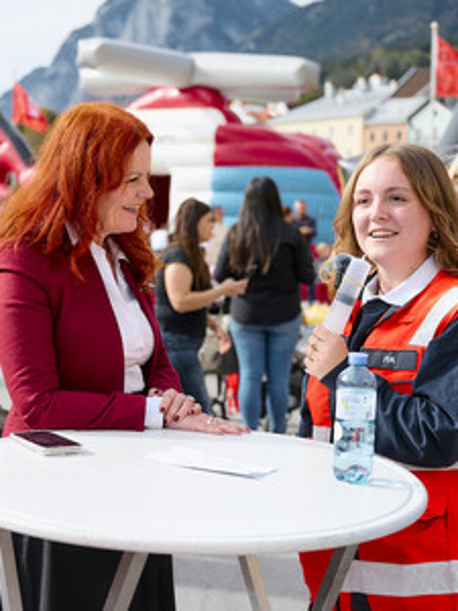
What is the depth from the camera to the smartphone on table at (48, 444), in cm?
199.8
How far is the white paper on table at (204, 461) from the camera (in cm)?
192.7
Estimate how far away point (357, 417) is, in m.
1.829
